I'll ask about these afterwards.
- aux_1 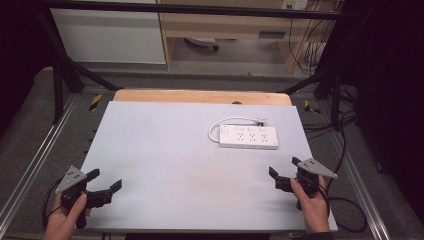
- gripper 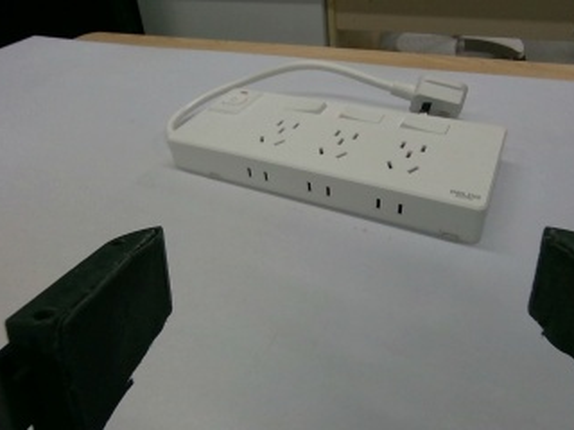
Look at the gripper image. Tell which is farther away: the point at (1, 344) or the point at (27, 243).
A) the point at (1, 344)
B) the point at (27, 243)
B
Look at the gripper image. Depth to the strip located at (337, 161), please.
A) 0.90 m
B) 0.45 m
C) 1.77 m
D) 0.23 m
D
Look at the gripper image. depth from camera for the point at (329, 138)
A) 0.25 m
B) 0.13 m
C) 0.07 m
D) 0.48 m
A
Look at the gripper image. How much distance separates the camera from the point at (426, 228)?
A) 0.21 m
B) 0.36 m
A
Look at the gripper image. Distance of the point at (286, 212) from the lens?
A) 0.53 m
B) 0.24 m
B
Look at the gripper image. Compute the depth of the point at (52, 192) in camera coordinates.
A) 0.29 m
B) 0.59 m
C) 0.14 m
A
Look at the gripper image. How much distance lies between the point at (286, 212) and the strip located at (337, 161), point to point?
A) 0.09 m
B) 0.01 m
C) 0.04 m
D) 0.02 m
C
